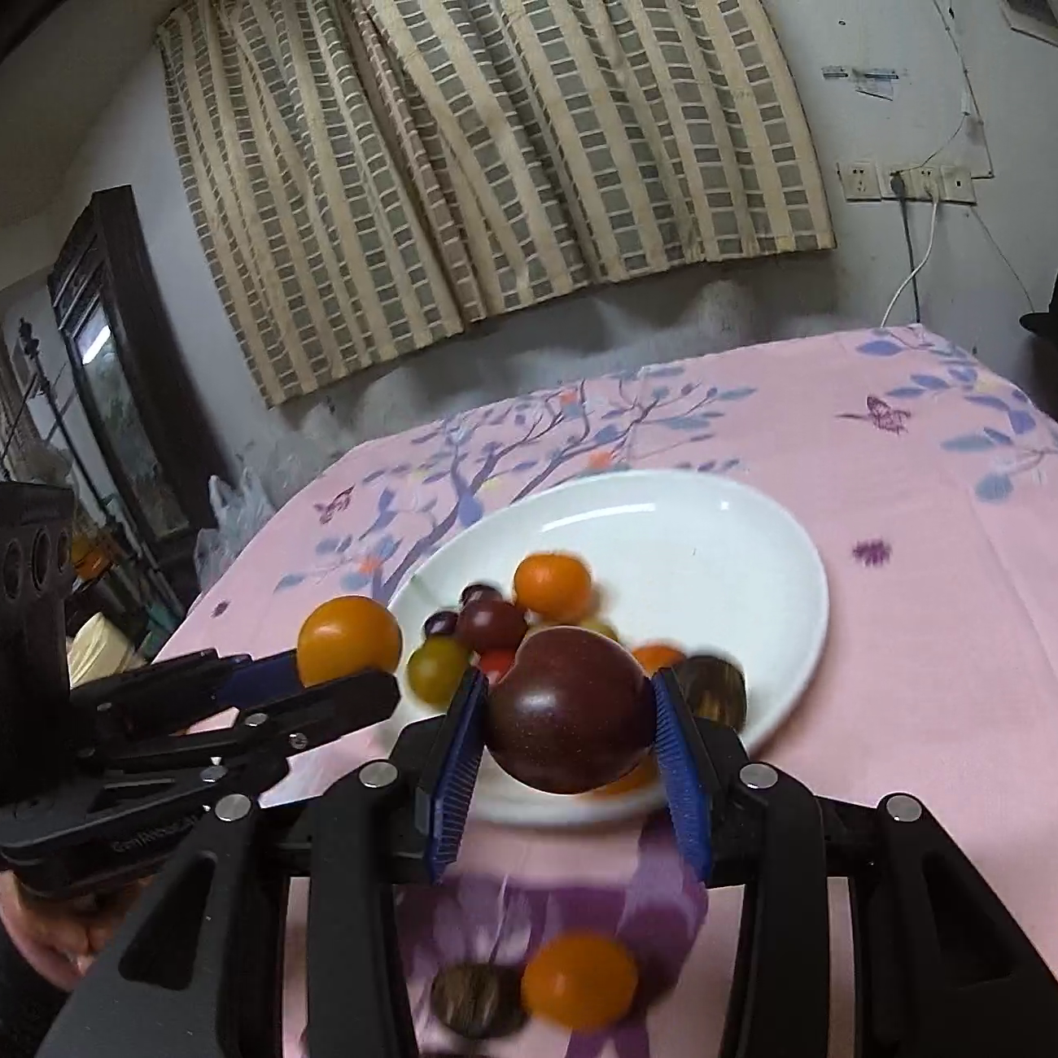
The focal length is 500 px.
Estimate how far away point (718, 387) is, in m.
0.501
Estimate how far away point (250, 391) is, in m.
1.248
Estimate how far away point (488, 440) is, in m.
0.568
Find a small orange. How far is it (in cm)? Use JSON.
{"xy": [352, 633], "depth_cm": 14.9}
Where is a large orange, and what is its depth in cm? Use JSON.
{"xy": [551, 582], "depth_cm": 27.0}
